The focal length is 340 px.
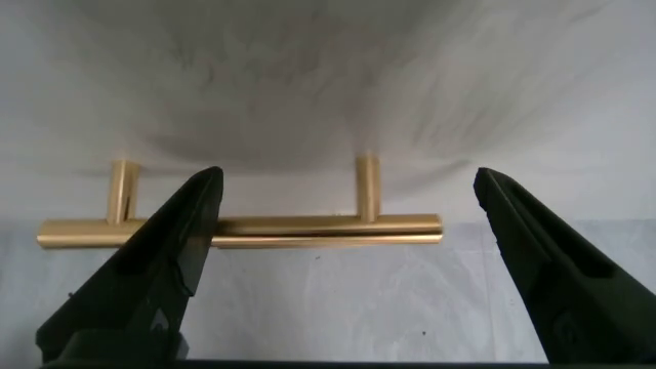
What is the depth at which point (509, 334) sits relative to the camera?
54.2 centimetres

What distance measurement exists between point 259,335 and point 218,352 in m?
0.067

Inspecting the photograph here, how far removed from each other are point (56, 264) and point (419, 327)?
23.89 inches

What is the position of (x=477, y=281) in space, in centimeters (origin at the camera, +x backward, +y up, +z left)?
(-55.3, -16.2, -24.9)

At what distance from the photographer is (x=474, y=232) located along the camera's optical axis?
556 millimetres

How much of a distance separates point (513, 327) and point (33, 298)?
785 mm

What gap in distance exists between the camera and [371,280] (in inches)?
21.56

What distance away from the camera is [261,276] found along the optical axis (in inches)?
21.43

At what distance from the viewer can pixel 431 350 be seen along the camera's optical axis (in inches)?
21.15

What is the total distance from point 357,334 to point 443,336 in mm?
141

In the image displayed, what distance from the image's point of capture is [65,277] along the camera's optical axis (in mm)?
549

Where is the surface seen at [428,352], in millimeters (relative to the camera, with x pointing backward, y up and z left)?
(-536, -271, -164)

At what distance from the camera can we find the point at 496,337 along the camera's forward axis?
1.776ft

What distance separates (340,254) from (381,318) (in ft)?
0.398

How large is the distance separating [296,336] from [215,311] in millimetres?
136

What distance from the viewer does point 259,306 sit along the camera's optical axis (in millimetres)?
538

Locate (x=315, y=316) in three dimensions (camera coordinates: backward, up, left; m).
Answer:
(-0.537, -0.213, 0.019)

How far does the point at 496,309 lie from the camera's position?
548 mm
